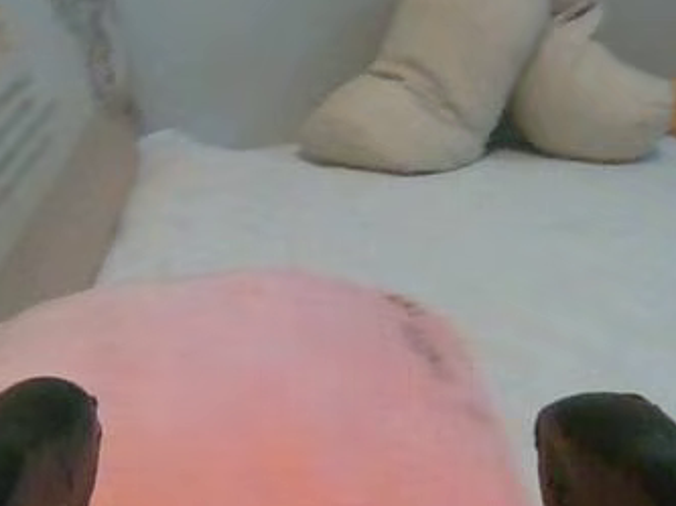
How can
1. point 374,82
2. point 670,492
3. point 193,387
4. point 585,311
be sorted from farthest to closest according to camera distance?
point 374,82 → point 585,311 → point 193,387 → point 670,492

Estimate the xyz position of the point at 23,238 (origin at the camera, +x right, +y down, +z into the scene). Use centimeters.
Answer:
(-25.3, -1.2, 64.3)

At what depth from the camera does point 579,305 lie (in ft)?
2.332

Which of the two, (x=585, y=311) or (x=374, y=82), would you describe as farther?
(x=374, y=82)

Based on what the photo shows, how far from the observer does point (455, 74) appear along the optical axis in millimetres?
1082

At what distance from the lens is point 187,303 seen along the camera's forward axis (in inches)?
14.04

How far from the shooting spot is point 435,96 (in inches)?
42.44

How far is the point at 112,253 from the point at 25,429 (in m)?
0.746

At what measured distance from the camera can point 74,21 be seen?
95.6 centimetres

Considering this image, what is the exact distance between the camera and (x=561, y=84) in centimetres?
110.5

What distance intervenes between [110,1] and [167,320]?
91.9cm

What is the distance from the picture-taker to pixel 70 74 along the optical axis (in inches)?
35.16

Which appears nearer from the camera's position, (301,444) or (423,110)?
(301,444)

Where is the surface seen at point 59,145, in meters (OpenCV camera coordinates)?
(-0.279, -0.107, 0.814)

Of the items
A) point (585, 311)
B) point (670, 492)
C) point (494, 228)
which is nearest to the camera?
point (670, 492)

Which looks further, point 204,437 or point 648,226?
point 648,226

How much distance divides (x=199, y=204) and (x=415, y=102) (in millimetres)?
310

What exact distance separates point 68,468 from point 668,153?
115.9cm

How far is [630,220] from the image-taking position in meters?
0.909

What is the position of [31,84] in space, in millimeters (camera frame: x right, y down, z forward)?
(-280, -153, 743)

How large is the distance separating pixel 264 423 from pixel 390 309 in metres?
0.142

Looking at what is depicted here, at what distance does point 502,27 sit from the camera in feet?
3.550

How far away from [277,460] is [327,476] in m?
0.016
